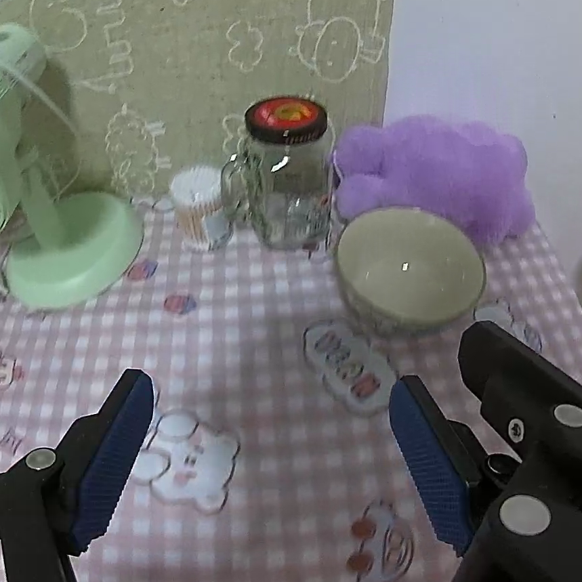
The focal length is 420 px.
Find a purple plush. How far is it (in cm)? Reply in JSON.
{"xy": [465, 172], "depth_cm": 37.2}
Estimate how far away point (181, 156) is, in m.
0.471
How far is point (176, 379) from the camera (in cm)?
33.8
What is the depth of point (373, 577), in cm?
22.4
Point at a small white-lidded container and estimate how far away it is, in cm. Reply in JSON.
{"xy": [194, 188], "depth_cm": 39.0}
